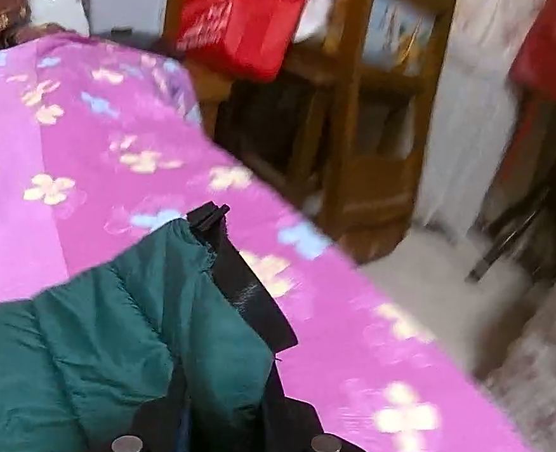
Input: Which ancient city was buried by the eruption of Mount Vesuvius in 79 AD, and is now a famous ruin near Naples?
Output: It was Pompeii.
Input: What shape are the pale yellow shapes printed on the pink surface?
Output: They are shaped like simple flowers with rounded petals.
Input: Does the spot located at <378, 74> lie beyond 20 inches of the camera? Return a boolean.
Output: true
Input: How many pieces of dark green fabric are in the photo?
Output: Just one.
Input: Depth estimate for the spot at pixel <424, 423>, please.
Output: 6.7 inches
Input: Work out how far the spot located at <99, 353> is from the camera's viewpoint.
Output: 5.2 inches
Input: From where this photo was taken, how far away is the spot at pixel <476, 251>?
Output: 53.1 inches
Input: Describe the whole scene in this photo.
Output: A dark green piece of fabric with black trim is bunched up in front of a bright pink surface covered in a flower print. Behind it, out of focus, are some brown wooden furniture, a bright red item and a pale floor.
